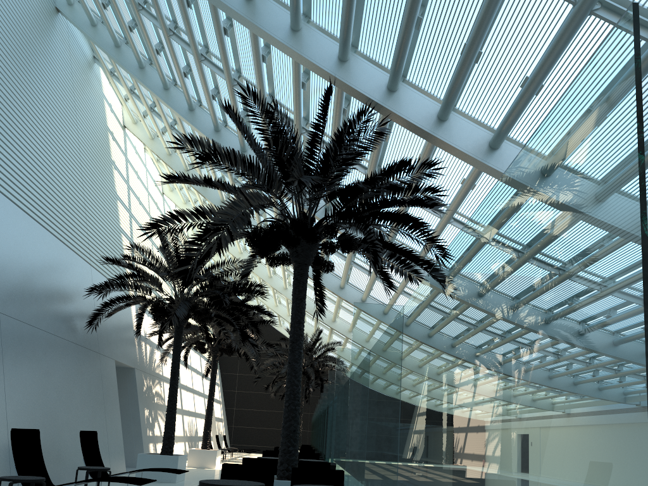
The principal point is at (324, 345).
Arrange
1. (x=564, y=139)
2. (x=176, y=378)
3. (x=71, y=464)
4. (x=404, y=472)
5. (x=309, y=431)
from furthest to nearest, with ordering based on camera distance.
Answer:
(x=309, y=431) > (x=176, y=378) > (x=71, y=464) > (x=404, y=472) > (x=564, y=139)

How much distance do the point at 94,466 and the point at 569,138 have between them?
36.5 ft

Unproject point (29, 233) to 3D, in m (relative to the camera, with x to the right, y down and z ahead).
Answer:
(-6.35, -2.41, 11.89)

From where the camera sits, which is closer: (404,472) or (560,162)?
(560,162)

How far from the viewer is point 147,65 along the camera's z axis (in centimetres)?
1565

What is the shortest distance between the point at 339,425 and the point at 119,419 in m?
9.97

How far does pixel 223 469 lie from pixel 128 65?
1333 cm

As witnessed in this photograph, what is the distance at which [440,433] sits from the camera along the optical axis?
3.72m

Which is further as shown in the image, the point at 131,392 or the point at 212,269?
the point at 131,392

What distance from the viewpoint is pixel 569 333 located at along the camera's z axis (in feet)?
6.42

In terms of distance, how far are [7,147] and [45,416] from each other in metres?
5.65

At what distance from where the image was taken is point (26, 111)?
12704 millimetres

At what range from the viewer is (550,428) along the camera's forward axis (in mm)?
2052

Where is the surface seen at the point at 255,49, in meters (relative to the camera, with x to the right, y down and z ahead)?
(-1.30, -5.60, 10.42)

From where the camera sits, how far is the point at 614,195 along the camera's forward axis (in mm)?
1712

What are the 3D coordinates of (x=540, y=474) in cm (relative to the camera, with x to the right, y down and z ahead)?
(83, 49, 211)

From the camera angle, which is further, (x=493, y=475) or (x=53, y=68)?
(x=53, y=68)

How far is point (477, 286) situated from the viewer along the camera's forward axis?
3.09 m

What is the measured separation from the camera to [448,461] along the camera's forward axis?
345 cm

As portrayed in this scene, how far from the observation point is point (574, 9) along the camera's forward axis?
614cm

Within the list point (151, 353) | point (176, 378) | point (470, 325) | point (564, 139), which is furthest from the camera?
point (151, 353)

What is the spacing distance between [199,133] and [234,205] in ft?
30.3

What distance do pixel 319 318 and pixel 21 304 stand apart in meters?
17.0
